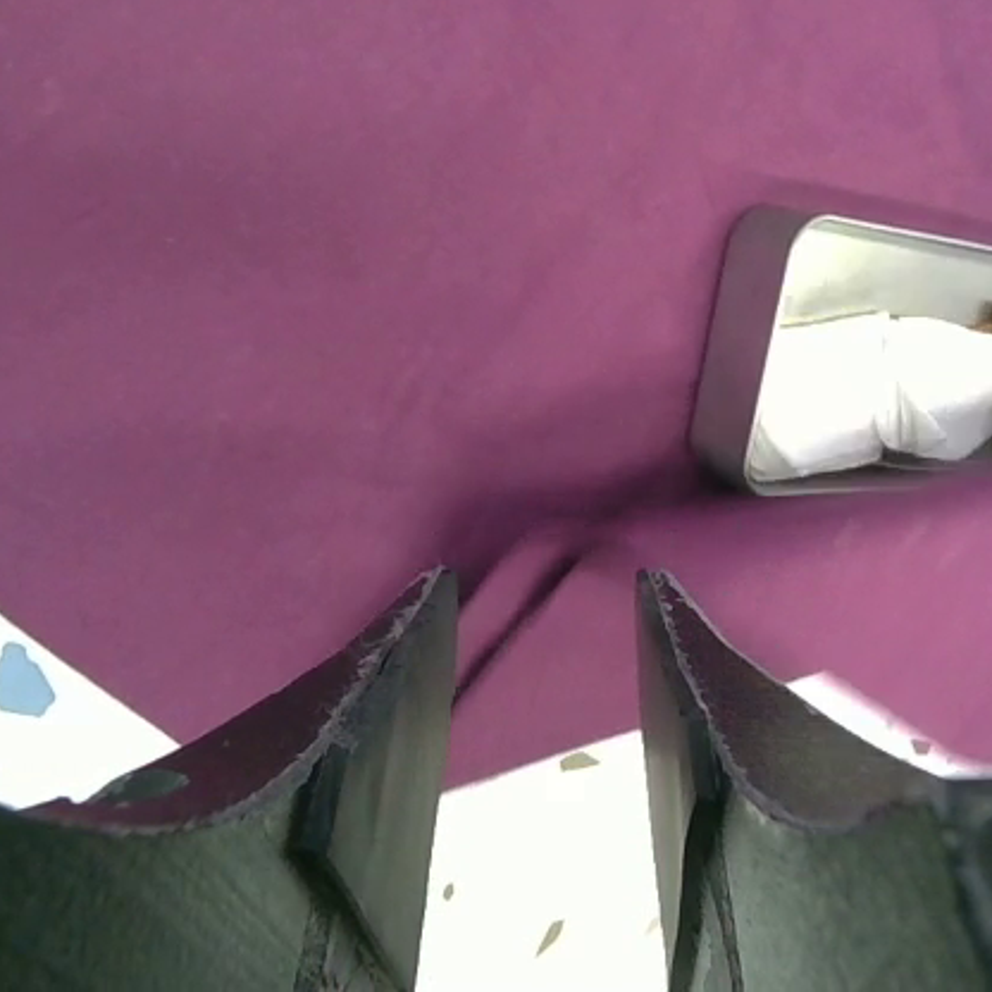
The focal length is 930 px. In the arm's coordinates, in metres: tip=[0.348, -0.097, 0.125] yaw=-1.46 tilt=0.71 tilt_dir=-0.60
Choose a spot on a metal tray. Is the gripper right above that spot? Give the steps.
Metal tray: pixel (840, 265)
Going straight down, the gripper lands at: (350, 401)
Gap right in the image ≈ 0.169 m
Gap up in the image ≈ 0.024 m
Image right, in the arm's axes = (cos(yaw), sin(yaw)) = (cos(-1.46), sin(-1.46)) = (0.111, -0.994)
Image up, in the arm's axes = (-sin(yaw), cos(yaw)) = (0.994, 0.111)
Move = gap right · image right + gap up · image up = 0.169 · (0.111, -0.994) + 0.024 · (0.994, 0.111) = (0.043, -0.165) m
New position = tip + move = (0.348, -0.097) + (0.043, -0.165) = (0.391, -0.262) m
Distance to move = √(0.043² + (-0.165)²) = 0.171 m
Lined up (within 0.02 m)? 0.171 ≥ 0.02, so no
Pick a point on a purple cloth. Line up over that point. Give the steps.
Purple cloth: pixel (284, 194)
Going straight down, the gripper lands at: (350, 401)
Gap right in the image ≈ -0.012 m
Gap up in the image ≈ 0.053 m
Image right, in the arm's axes = (cos(yaw), sin(yaw)) = (cos(-1.46), sin(-1.46)) = (0.111, -0.994)
Image up, in the arm's axes = (-sin(yaw), cos(yaw)) = (0.994, 0.111)
Move = gap right · image right + gap up · image up = -0.012 · (0.111, -0.994) + 0.053 · (0.994, 0.111) = (0.051, 0.018) m
New position = tip + move = (0.348, -0.097) + (0.051, 0.018) = (0.399, -0.079) m
Distance to move = √(0.051² + 0.018²) = 0.054 m
Lined up to begin with (within 0.02 m)? 0.054 ≥ 0.02, so no
